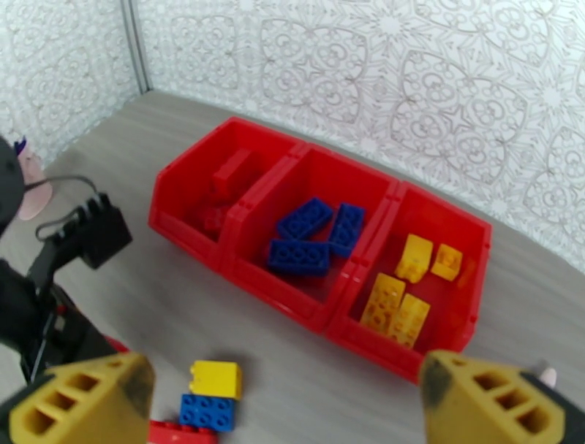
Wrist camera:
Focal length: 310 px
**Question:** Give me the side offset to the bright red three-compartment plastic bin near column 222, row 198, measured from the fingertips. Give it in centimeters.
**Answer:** Approximately 8.6 cm left.

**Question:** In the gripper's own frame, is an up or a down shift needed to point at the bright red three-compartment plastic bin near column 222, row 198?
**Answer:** It's down in the gripper's frame.

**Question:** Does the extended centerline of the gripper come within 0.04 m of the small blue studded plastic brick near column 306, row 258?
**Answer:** no

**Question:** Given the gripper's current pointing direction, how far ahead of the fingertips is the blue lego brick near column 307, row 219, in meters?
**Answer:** That'd be 0.263 m.

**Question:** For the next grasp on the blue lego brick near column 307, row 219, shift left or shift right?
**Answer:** Right, as far as I can tell.

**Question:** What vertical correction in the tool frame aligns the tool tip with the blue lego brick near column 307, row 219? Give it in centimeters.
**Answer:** The gripper should go 7.4 cm down.

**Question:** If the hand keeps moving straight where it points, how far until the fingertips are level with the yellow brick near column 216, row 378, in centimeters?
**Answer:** About 9.1 cm.

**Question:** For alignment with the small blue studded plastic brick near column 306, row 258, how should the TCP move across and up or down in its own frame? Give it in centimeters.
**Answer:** Go 1.6 cm right and 9.9 cm down.

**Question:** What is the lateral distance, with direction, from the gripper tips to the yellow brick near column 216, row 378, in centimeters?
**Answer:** For the yellow brick near column 216, row 378: 6.6 cm left.

